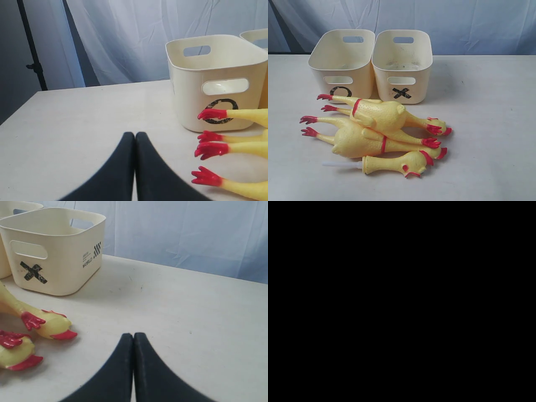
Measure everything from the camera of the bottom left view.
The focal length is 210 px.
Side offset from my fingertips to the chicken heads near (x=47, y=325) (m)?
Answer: 0.132 m to the left.
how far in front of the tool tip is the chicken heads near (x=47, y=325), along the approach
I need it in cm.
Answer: Something like 18.8 cm.
